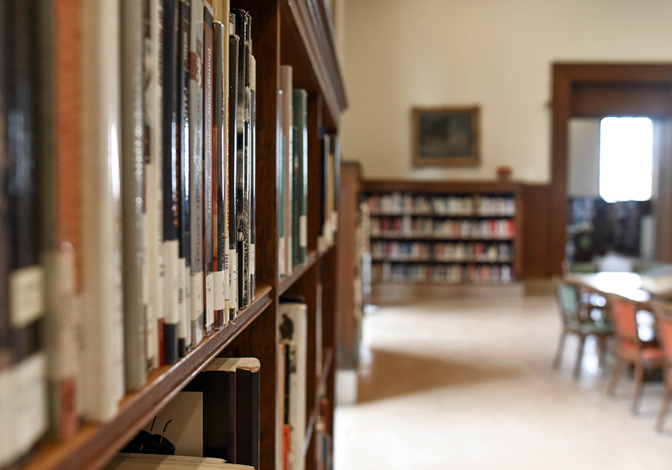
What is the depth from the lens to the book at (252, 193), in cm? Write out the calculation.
Edges: (252, 56), (252, 299)
Actual size across the line of sight ≈ 35.6 cm
Size in the image = 299 − 56 = 243 px
Focal length ≈ 490 px
Depth = focal length × actual size ÷ size in the image = 490 × 35.6 ÷ 243 = 71.8 cm
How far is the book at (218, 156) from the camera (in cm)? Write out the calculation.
Edges: (220, 23), (218, 329)
Actual size across the line of sight ≈ 34.2 cm
Size in the image = √((220 − 218)² + (329 − 23)²) = 306 px
Depth = focal length × actual size ÷ size in the image = 490 × 34.2 ÷ 306 = 54.8 cm
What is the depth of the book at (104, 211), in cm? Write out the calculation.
Edges: (104, 0), (101, 422)
Actual size across the line of sight ≈ 26.0 cm
Size in the image = √((104 − 101)² + (422 − 0)²) = 422 px
Depth = focal length × actual size ÷ size in the image = 490 × 26.0 ÷ 422 = 30.2 cm
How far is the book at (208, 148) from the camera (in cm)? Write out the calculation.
Edges: (208, 4), (208, 333)
Actual size across the line of sight ≈ 34.3 cm
Size in the image = 333 − 4 = 329 px
Depth = focal length × actual size ÷ size in the image = 490 × 34.3 ÷ 329 = 51.1 cm
